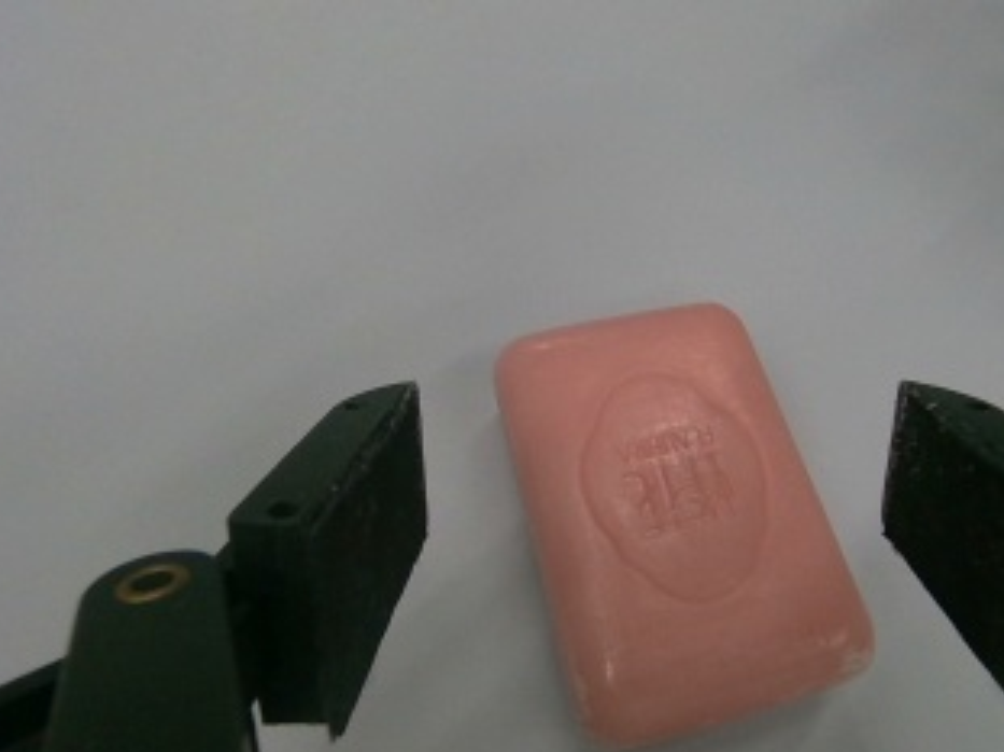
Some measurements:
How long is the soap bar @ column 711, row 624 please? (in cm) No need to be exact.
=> Somewhere around 7 centimeters.
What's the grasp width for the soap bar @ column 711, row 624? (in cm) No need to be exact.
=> I'd estimate 5 centimeters.
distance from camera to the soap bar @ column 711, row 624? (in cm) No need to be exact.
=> I'd estimate 11 centimeters.
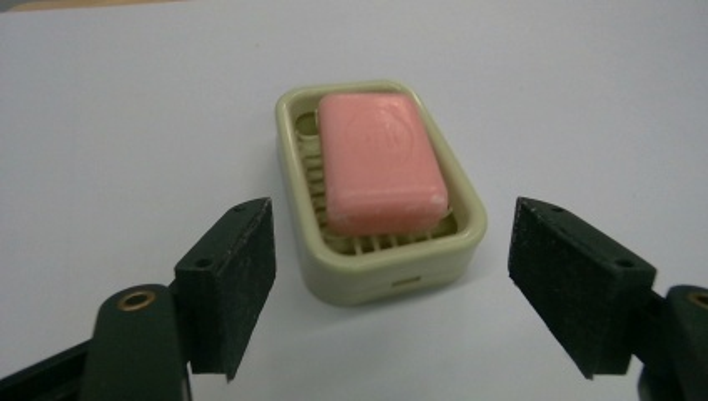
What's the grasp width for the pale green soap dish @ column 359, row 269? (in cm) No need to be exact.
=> I'd estimate 8 centimeters.
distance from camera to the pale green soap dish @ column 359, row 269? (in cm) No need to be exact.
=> I'd estimate 15 centimeters.
